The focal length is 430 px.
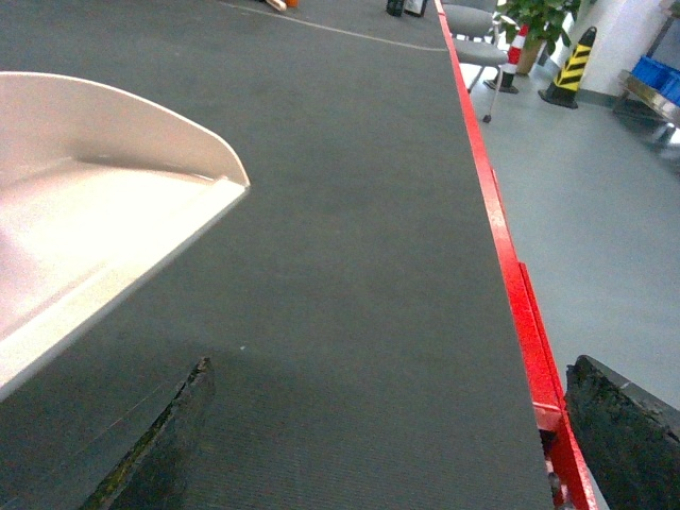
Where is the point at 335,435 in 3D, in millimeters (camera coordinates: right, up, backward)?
(-9, -142, -352)

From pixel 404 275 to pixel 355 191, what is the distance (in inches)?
7.33

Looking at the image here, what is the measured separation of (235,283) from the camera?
458 mm

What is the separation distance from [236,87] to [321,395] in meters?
0.709

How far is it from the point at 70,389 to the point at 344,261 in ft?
0.982

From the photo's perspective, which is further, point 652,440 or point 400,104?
point 400,104

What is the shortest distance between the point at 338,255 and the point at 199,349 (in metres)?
0.203

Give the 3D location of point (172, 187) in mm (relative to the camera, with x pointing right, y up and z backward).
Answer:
(-122, 53, -300)

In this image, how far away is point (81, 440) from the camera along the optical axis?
0.315m

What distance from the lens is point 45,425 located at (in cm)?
31.9

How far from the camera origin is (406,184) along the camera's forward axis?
2.267ft

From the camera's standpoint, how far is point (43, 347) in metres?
0.195

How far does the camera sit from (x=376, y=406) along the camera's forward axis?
0.377 m

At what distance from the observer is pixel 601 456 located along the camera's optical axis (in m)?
0.087

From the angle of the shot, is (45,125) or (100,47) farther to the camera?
(100,47)

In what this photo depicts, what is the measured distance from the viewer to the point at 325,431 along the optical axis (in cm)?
35.2

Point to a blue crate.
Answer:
(658, 78)

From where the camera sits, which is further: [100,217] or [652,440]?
[100,217]
